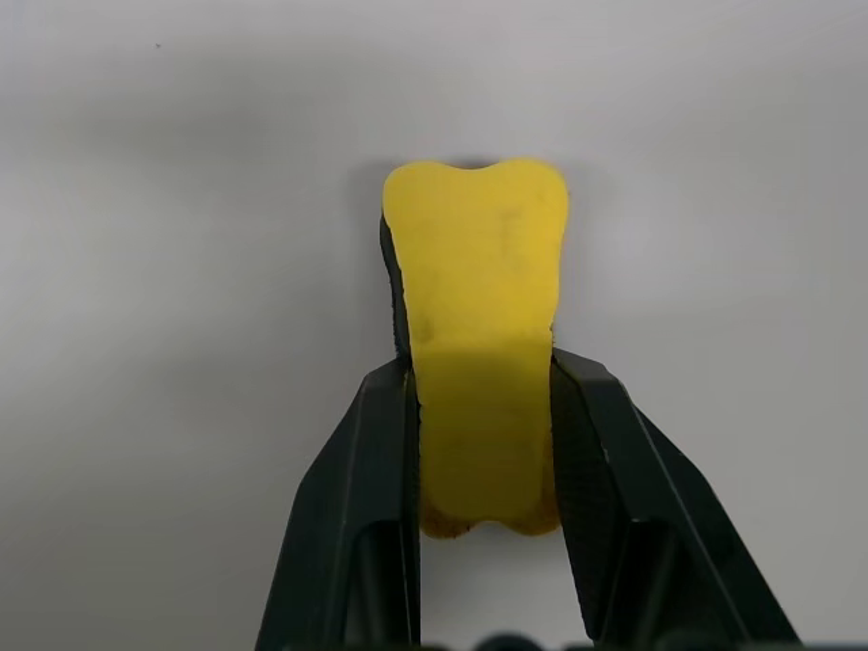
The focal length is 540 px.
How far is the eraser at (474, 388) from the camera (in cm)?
9.1
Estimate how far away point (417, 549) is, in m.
0.070
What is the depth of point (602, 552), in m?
0.067
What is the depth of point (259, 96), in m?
0.101
